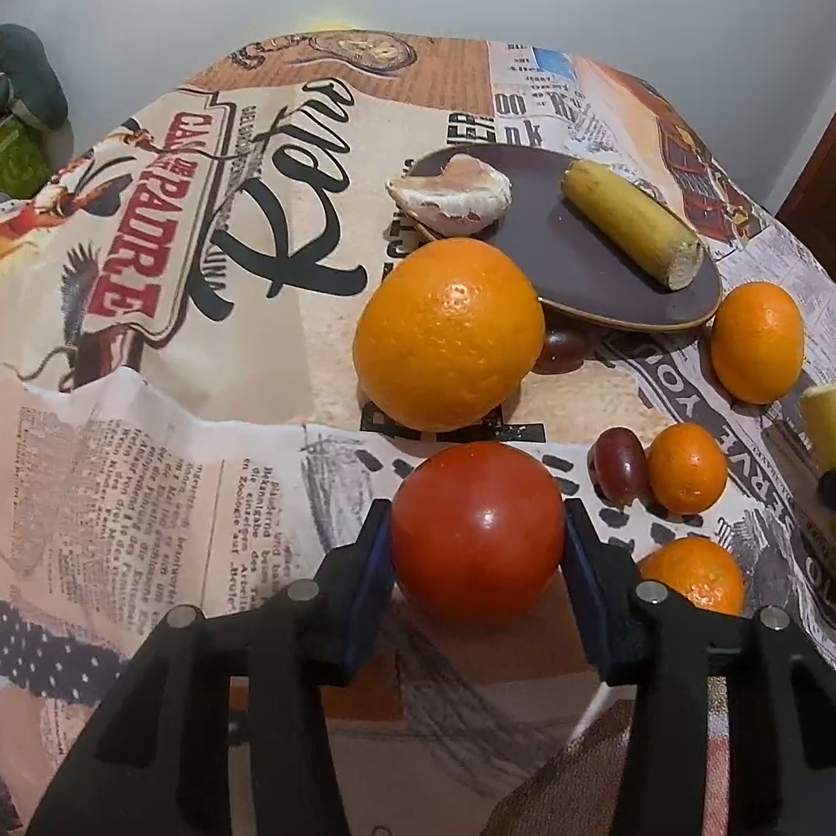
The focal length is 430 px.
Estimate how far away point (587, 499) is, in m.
0.146
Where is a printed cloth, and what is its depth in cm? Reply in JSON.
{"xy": [152, 439], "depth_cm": 11.4}
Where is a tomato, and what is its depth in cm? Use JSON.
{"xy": [478, 529], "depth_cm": 9.2}
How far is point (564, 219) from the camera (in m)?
0.244
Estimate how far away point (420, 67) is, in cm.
36.4
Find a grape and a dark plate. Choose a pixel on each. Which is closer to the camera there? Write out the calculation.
Grape: at (621, 463), depth ≈ 14.3 cm
Dark plate: at (617, 280), depth ≈ 21.5 cm
Compare the depths: 14.3 < 21.5
Closer: grape
